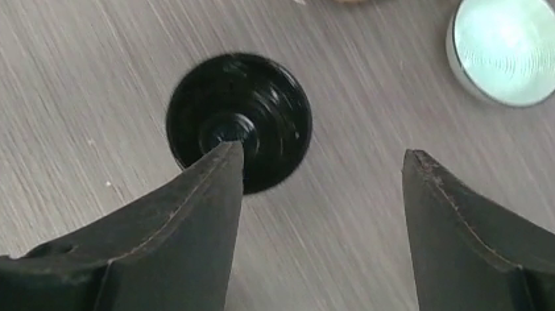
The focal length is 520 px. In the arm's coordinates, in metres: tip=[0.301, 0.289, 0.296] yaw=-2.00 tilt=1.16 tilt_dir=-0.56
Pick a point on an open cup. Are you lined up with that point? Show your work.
Open cup: pixel (239, 120)
Where the gripper would land if lowered vertically: (229, 211)
Offset right in the image: about 0.000 m
Offset up in the image: about 0.064 m
Image right, in the arm's axes = (cos(yaw), sin(yaw)) = (cos(-2.00), sin(-2.00)) = (-0.416, -0.909)
Image up, in the arm's axes = (-sin(yaw), cos(yaw)) = (0.909, -0.416)
Move = offset right * image right + offset up * image up = 0.000 * (-0.416, -0.909) + 0.064 * (0.909, -0.416) = (0.058, -0.027) m
New position = tip + move = (0.301, 0.289) + (0.058, -0.027) = (0.359, 0.262) m
Length of the move = sqrt(0.058^2 + (-0.027)^2) = 0.064 m
Lined up (within 0.02 m)? 0.064 >= 0.02, so no
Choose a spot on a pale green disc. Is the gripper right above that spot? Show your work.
Pale green disc: pixel (509, 41)
Where the gripper would land if lowered vertically: (229, 211)
Offset right in the image: about 0.237 m
Offset up in the image: about 0.152 m
Image right, in the arm's axes = (cos(yaw), sin(yaw)) = (cos(-2.00), sin(-2.00)) = (-0.416, -0.909)
Image up, in the arm's axes = (-sin(yaw), cos(yaw)) = (0.909, -0.416)
Move = offset right * image right + offset up * image up = 0.237 * (-0.416, -0.909) + 0.152 * (0.909, -0.416) = (0.040, -0.279) m
New position = tip + move = (0.301, 0.289) + (0.040, -0.279) = (0.341, 0.010) m
Length of the move = sqrt(0.040^2 + (-0.279)^2) = 0.282 m
Lined up (within 0.02 m)? 0.282 >= 0.02, so no
